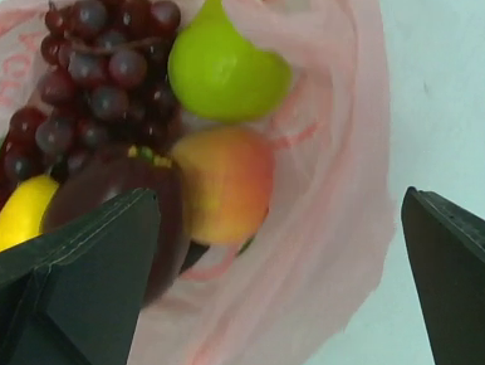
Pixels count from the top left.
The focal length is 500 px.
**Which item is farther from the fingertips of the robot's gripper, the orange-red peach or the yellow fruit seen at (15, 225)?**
yellow fruit

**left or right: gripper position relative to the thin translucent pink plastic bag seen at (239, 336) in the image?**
right

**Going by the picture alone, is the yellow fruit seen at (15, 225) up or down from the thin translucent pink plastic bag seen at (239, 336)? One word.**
up

